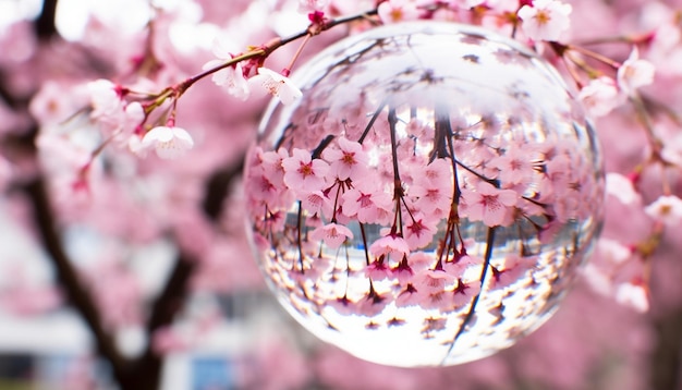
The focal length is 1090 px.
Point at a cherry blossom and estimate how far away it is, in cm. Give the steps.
Location: (168, 142)
Edges: (142, 139), (193, 143)
Apparent size = √((193 − 142)² + (143 − 139)²) = 51 px
Real size ≈ 2.6 cm
Depth = focal length × real size ÷ apparent size = 1090 × 2.6 ÷ 51 = 55.6 cm
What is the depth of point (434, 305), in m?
0.530
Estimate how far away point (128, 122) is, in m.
0.583
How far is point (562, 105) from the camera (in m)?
0.549
